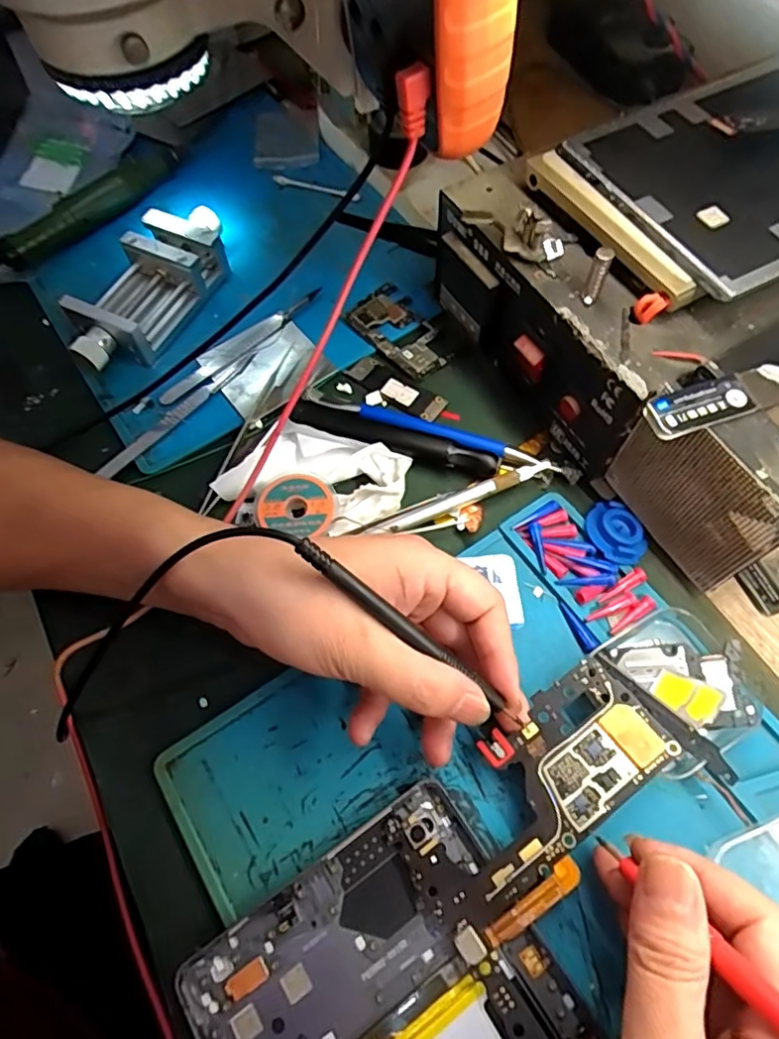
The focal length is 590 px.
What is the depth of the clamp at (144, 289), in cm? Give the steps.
Opposite edges: (218, 217), (80, 357)
Actual size ~ 13.1 cm
Apparent size = sqrt((218 - 80)**2 + (357 - 217)**2) = 197 px
Depth = focal length * actual size / apparent size = 590 * 13.1 / 197 = 39.2 cm
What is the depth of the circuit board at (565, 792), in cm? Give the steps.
Opposite edges: (635, 698), (433, 913)
Actual size ~ 12.4 cm
Apparent size = sqrt((635 - 433)**2 + (913 - 698)**2) = 295 px
Depth = focal length * actual size / apparent size = 590 * 12.4 / 295 = 24.8 cm
